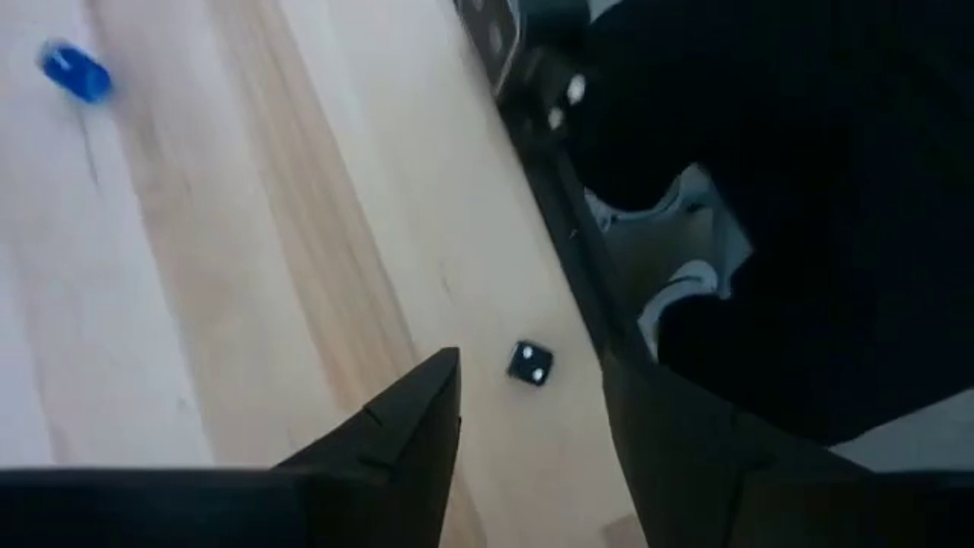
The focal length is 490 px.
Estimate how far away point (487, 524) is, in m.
0.171
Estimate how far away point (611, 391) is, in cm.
10.3
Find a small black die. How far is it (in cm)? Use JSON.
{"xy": [533, 358], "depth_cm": 17.7}
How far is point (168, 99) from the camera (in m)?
0.183
